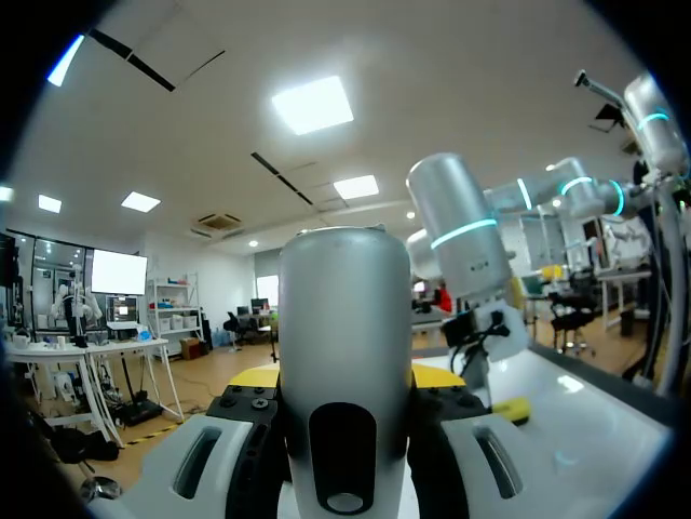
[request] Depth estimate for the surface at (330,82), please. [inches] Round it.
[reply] Roughly 54 in
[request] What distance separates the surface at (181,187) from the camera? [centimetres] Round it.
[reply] Roughly 236 cm
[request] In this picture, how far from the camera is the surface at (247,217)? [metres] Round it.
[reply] Roughly 3.92 m
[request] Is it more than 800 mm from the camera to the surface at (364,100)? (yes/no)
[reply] Yes
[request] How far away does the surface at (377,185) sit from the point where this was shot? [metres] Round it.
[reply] Roughly 3.42 m
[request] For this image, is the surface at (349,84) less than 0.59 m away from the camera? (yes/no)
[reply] No
